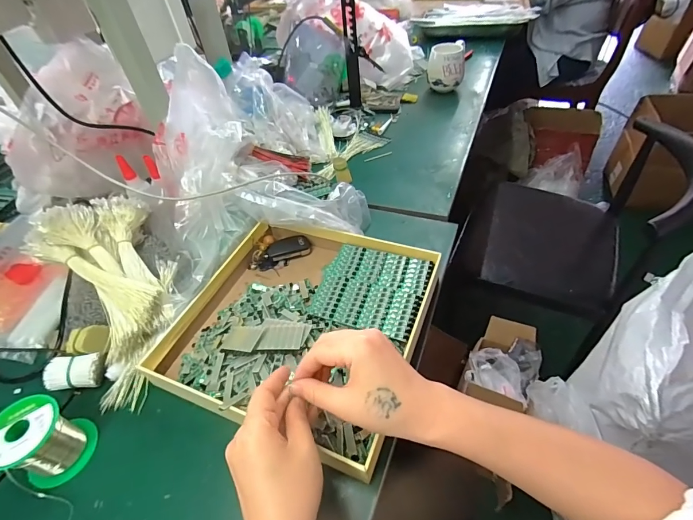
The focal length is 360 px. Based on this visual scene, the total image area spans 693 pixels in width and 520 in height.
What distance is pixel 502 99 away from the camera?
159.4cm

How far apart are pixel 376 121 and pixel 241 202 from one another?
0.448 metres

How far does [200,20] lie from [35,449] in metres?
0.600

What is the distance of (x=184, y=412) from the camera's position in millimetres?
413

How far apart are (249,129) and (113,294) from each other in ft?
1.126

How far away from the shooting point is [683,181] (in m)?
0.777

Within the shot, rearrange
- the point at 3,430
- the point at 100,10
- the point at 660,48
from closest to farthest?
the point at 3,430, the point at 100,10, the point at 660,48

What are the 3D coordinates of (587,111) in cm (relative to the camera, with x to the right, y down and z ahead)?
(101.5, -62.6, 152.9)

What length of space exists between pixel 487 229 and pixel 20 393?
1.037 meters

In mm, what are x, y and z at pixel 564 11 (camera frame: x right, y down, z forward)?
(811, -927, 1351)

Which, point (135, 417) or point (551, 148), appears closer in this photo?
point (135, 417)

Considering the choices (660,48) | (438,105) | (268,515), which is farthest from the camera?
(660,48)

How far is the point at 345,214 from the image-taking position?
0.572m

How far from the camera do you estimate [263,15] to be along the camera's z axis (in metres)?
1.355

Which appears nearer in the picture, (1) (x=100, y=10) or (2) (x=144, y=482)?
(2) (x=144, y=482)

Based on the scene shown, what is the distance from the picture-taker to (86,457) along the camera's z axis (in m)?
0.396

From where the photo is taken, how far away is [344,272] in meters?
0.496

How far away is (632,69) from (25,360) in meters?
2.957

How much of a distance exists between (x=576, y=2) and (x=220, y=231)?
158.0 centimetres

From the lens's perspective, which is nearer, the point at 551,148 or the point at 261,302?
the point at 261,302

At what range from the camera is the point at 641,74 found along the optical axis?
211.0 cm

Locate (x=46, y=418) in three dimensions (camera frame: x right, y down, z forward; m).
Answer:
(-0.294, 0.155, 0.355)

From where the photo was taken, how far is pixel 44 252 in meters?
0.457
